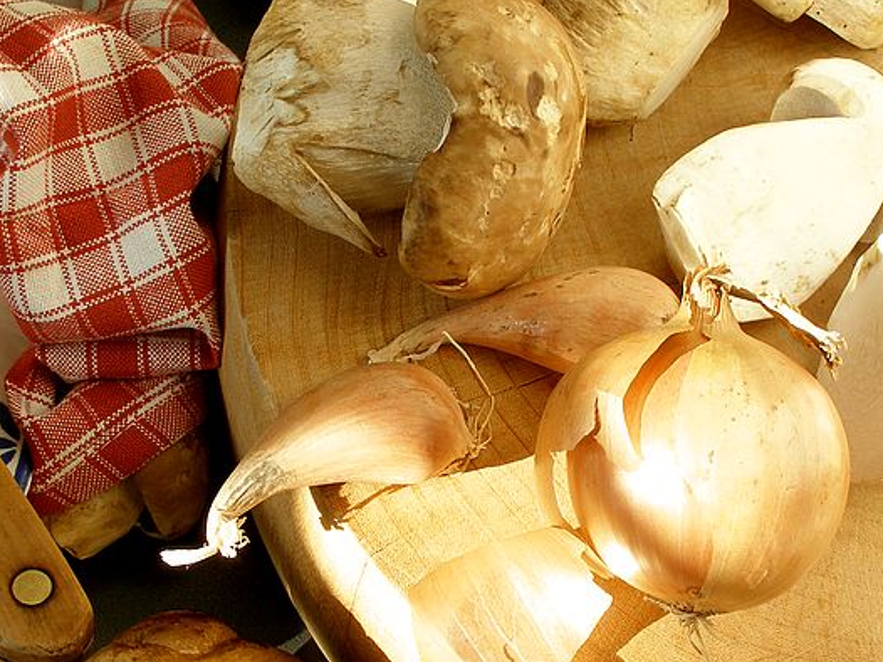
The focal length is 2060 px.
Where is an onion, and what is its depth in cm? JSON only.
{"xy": [699, 457], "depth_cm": 43.5}
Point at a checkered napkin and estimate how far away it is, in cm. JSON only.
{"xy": [71, 189], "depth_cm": 54.6}
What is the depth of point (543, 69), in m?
0.476
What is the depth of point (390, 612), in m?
0.476
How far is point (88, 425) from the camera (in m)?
0.533
